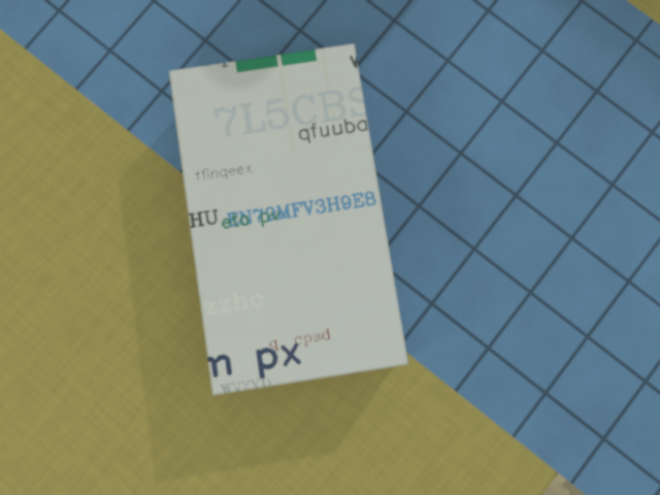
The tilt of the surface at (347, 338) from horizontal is 0 degrees.
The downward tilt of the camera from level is 82 degrees.
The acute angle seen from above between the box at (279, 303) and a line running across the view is 81 degrees.
